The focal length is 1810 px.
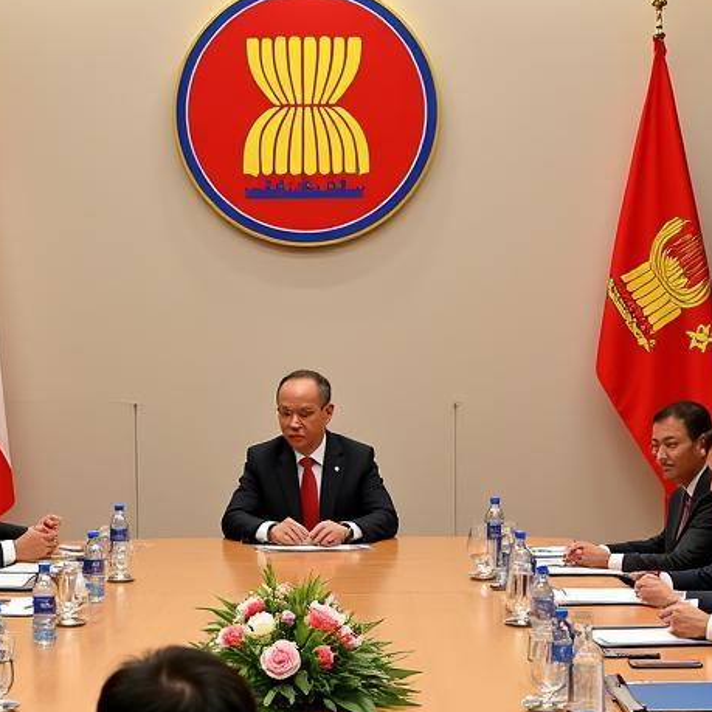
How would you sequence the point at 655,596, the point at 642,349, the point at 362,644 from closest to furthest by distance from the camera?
the point at 362,644 < the point at 655,596 < the point at 642,349

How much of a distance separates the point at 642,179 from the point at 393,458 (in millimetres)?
1639

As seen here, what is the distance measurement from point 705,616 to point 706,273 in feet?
10.9

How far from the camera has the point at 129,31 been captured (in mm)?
8138

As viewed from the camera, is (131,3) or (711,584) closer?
(711,584)

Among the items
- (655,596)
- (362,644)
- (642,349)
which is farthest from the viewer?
(642,349)

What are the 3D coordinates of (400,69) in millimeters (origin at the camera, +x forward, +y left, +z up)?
(8123, -195, 1255)

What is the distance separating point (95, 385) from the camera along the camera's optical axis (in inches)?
322

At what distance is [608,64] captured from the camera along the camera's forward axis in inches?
322

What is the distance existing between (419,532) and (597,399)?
1003mm

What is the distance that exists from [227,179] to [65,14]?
1.02 m

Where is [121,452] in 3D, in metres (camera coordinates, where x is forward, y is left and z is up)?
(8.18, 1.06, -0.44)

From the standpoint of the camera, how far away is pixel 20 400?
8.17m

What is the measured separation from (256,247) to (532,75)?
1.43 m

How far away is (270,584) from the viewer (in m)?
4.26

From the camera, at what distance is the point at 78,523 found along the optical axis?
8201mm

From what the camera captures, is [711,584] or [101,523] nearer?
[711,584]

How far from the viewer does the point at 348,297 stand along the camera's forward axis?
817 centimetres

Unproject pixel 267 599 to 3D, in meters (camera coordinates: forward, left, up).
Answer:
(4.16, 0.20, -0.56)

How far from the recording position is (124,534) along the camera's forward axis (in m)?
6.25

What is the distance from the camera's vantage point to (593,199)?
819 centimetres

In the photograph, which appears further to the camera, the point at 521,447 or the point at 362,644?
the point at 521,447

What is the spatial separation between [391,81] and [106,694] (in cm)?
628
